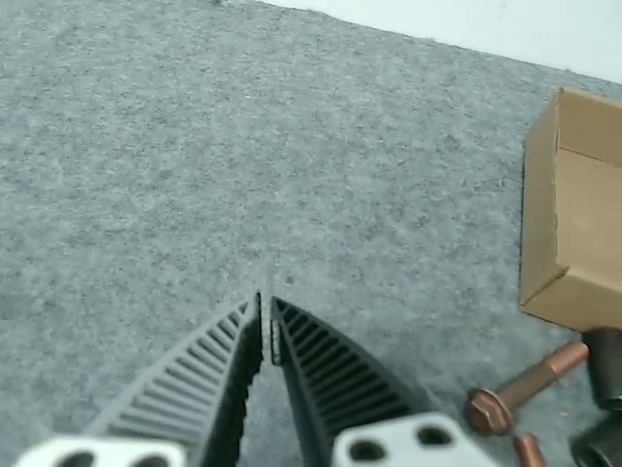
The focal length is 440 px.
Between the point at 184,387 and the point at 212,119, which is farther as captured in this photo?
the point at 212,119

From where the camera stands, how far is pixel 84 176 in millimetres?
253

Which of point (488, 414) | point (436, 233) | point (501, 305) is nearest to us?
point (488, 414)

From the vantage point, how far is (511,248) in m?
0.25

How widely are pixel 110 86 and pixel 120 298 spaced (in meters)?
0.17

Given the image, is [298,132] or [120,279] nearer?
[120,279]

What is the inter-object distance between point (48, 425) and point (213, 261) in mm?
97

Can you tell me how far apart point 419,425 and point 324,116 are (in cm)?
26.2

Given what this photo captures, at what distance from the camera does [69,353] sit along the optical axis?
0.615ft

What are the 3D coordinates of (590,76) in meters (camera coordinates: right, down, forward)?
(0.249, -0.142, 0.390)

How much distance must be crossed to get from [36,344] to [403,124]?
25.7cm

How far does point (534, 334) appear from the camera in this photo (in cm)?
22.0

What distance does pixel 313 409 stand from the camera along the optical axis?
0.09 metres

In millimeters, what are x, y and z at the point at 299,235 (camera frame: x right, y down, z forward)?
(-6, 0, 242)

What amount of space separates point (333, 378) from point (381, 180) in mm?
199

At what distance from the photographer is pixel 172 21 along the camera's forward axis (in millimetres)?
366

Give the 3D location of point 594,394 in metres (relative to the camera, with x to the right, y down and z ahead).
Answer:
(0.132, 0.074, 0.203)

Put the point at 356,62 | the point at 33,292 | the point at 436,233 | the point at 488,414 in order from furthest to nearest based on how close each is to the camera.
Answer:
the point at 356,62 > the point at 436,233 > the point at 33,292 > the point at 488,414

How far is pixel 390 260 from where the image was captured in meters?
0.24

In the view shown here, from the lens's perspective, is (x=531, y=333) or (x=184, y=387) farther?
(x=531, y=333)

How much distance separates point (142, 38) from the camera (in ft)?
1.14

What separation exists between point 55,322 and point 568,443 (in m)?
0.23

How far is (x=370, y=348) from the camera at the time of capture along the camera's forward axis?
0.668 feet
